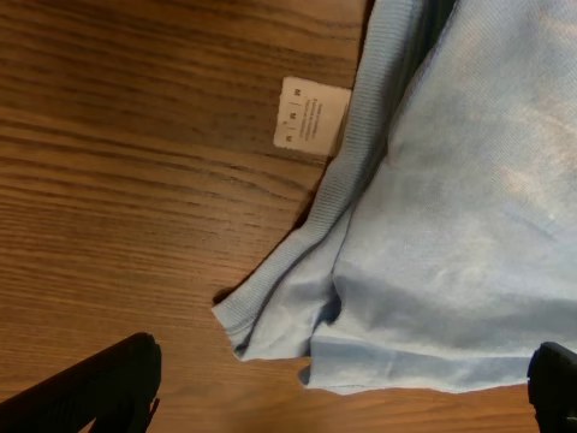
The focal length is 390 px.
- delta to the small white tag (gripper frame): Left by 1 centimetre, up by 5 centimetres, forward by 7 centimetres.
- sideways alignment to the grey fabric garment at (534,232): Right by 9 centimetres.
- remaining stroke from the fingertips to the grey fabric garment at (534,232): 9 centimetres.
